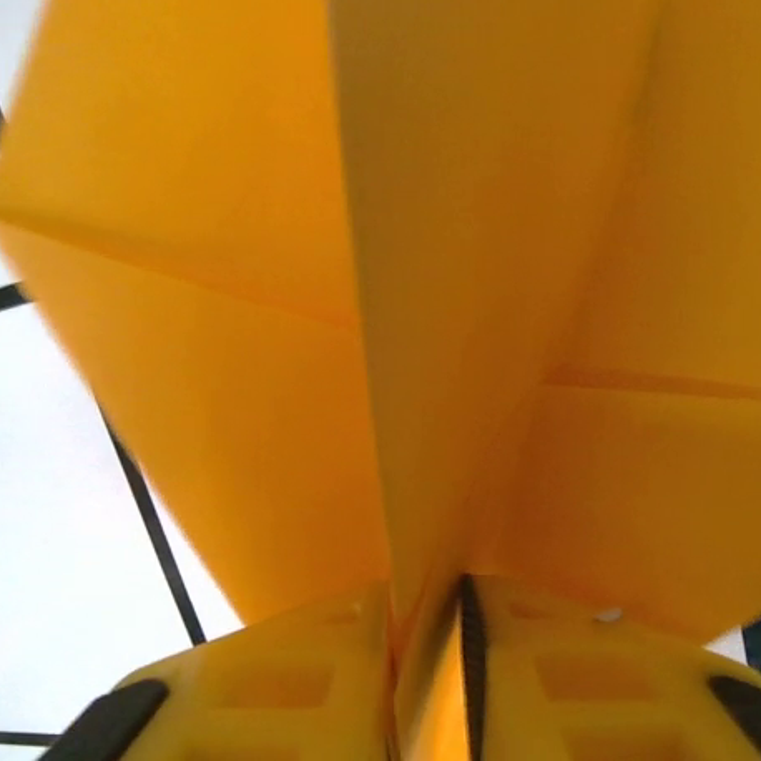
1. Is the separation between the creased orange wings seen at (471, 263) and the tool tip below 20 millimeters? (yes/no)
no
